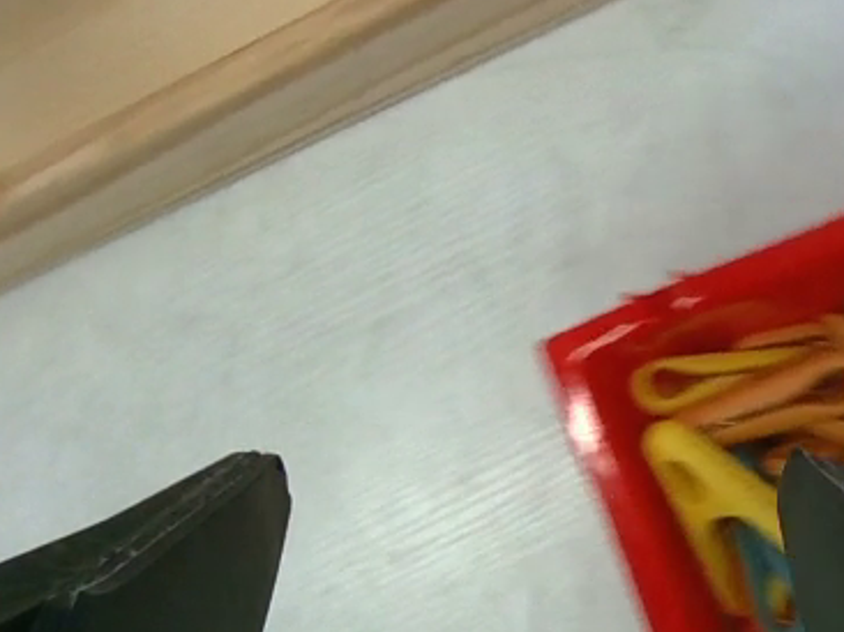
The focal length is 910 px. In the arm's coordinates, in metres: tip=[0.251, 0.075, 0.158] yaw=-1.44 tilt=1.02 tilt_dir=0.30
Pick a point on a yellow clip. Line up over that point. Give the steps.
Yellow clip: pixel (709, 487)
Where the gripper would land: (609, 464)
Gap right in the picture ≈ 0.025 m
Gap up in the picture ≈ -0.005 m
Picture right, in the arm's axes = (cos(yaw), sin(yaw)) = (cos(-1.44), sin(-1.44)) = (0.130, -0.991)
Picture up, in the arm's axes = (-sin(yaw), cos(yaw)) = (0.991, 0.130)
Move = gap right × picture right + gap up × picture up = 0.025 × (0.130, -0.991) + (-0.005) × (0.991, 0.130) = (-0.002, -0.025) m
Target = tip + move = (0.251, 0.075) + (-0.002, -0.025) = (0.249, 0.050) m
Distance to move = √((-0.002)² + (-0.025)²) = 0.025 m
Lined up to begin with (within 0.02 m)? 0.025 ≥ 0.02, so no
